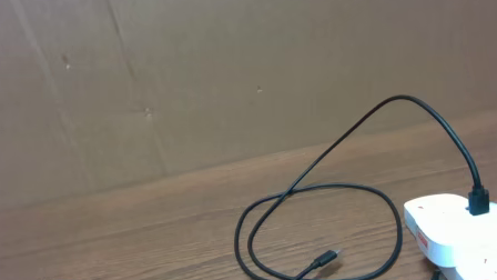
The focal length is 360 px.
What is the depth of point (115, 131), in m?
0.623
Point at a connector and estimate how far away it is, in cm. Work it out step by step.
Location: (479, 192)
Edges: (478, 187), (478, 215)
Span in pixels = 215 - 187 = 28 px
Physical span ≈ 2.3 cm
Depth = focal length * physical span / span in pixels = 360 * 2.3 / 28 = 29.6 cm
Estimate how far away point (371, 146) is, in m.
0.570
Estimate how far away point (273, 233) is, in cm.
42.5
